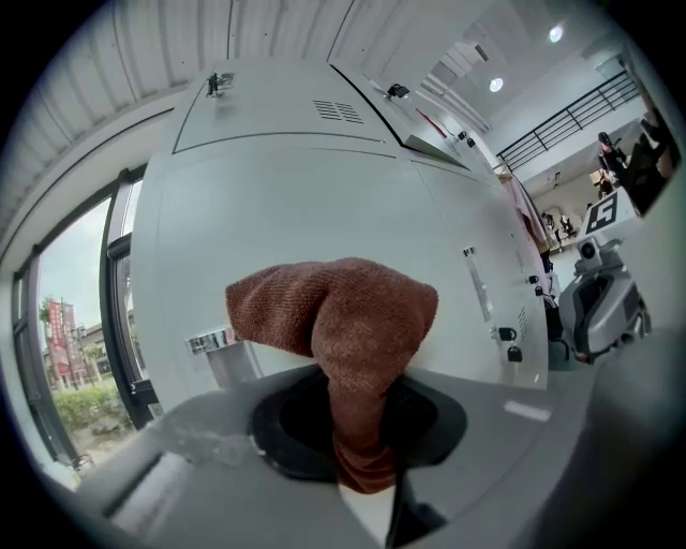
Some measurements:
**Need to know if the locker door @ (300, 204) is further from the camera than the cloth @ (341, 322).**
Yes.

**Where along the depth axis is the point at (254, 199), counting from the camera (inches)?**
Its depth is about 4.3in.

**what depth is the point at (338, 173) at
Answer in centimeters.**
The point at (338, 173) sits about 14.1cm away.

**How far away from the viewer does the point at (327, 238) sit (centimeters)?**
Estimated at 12.1cm.

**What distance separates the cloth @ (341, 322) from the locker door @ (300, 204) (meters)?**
The distance is about 0.101m.

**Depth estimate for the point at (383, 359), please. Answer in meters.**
Its depth is about 0.064m.

